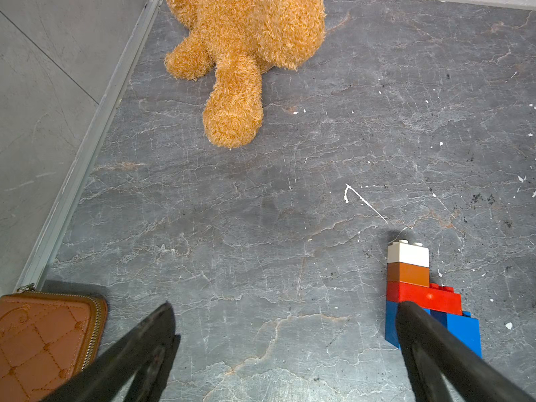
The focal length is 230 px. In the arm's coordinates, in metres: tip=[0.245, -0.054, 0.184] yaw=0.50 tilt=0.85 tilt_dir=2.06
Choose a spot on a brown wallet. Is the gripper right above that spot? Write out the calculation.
Brown wallet: pixel (41, 339)
Going straight down, the gripper lands at: (285, 300)
Error right in the picture ≈ -0.234 m
Error up in the picture ≈ -0.030 m
Picture right, in the arm's axes = (cos(yaw), sin(yaw)) = (cos(0.50), sin(0.50)) = (0.878, 0.479)
Picture up, in the arm's axes = (-sin(yaw), cos(yaw)) = (-0.479, 0.878)
Move = error right × picture right + error up × picture up = -0.234 × (0.878, 0.479) + (-0.030) × (-0.479, 0.878) = (-0.191, -0.138) m
Goal = tip + move = (0.245, -0.054) + (-0.191, -0.138) = (0.054, -0.192) m
Distance to move = √((-0.191)² + (-0.138)²) = 0.236 m
Lined up (within 0.02 m)? 0.236 ≥ 0.02, so no
